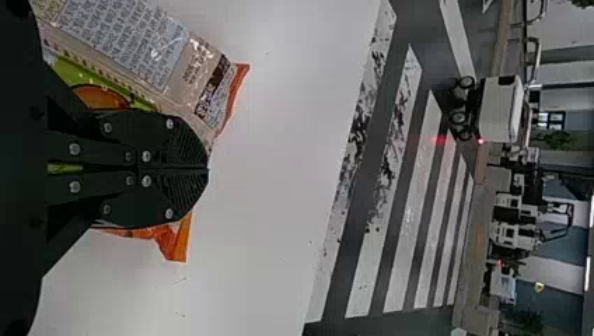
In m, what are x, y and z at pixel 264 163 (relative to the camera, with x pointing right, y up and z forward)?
(-0.042, 0.004, 0.338)

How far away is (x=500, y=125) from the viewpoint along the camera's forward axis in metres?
3.59

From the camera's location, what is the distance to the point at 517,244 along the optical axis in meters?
7.77

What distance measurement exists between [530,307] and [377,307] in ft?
37.34

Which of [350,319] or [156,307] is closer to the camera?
[156,307]

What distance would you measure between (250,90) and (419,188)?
3165mm

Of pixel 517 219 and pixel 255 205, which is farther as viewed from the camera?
pixel 517 219

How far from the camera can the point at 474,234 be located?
5.94 meters

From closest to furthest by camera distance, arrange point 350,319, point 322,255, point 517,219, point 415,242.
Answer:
point 322,255
point 350,319
point 415,242
point 517,219

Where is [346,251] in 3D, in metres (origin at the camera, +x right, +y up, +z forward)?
(0.306, -0.576, 2.069)

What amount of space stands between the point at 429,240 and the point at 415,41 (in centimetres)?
228.1

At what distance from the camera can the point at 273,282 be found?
369 millimetres

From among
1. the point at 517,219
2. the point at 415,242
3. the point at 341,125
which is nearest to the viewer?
the point at 341,125

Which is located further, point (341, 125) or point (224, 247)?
point (341, 125)

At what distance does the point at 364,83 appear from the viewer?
205.1 centimetres

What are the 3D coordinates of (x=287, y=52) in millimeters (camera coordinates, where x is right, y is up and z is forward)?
(-16, 133, 353)

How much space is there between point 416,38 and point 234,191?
2901 millimetres

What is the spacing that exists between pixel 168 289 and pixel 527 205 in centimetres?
1013.4

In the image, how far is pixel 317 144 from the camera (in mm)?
413

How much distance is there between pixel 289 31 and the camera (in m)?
0.35

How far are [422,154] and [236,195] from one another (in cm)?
312.4

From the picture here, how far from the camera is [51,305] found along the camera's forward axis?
0.20 metres

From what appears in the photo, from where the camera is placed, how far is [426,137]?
3.20 meters
